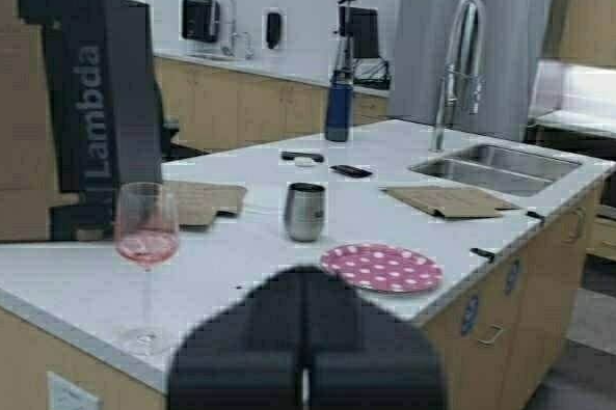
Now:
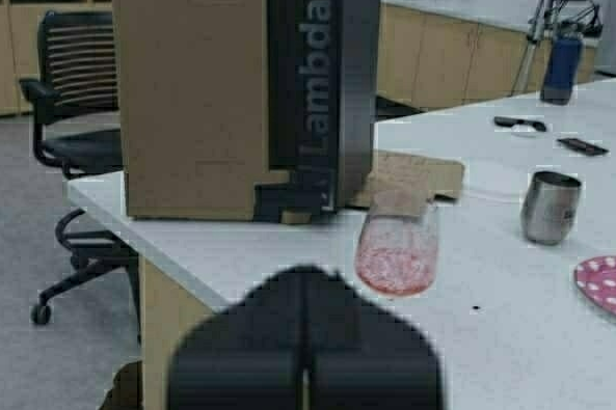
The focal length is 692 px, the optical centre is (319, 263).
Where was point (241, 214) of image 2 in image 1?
[39, 234]
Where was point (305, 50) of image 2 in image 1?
[81, 88]
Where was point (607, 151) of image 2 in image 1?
[371, 173]
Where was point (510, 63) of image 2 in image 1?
[320, 115]
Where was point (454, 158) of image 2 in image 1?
[238, 183]
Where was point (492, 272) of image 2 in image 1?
[257, 263]
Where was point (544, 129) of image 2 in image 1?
[321, 159]
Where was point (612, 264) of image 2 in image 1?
[353, 250]
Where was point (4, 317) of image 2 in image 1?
out of view
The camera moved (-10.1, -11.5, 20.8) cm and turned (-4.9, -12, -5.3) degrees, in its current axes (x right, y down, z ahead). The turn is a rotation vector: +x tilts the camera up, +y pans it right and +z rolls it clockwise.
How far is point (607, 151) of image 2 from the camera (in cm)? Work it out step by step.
Match in image 1: (371, 173)
Lens distortion: small
With the camera's turn undone = (371, 173) rotated by (4.9, 12, 5.3) degrees = (535, 119)
Parallax in x = 535 − 607 = -72 px
Pixels from centre = 535 − 319 = 216 px
Depth = (focal length × move right − pixels from centre × move ahead) / parallax = (692 × (-10.1) − 216 × 20.8) / (-72) = (-6989.2 − 4492.8) / (-72) = -11482 / (-72) = 159.5 cm
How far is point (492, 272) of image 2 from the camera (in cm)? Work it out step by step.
Match in image 1: (257, 263)
Lens distortion: small
With the camera's turn undone = (257, 263) rotated by (4.9, 12, 5.3) degrees = (405, 204)
Parallax in x = 405 − 492 = -87 px
Pixels from centre = 405 − 319 = 86 px
Depth = (focal length × move right − pixels from centre × move ahead) / parallax = (692 × (-10.1) − 86 × 20.8) / (-87) = (-6989.2 − 1788.8) / (-87) = -8778 / (-87) = 100.9 cm
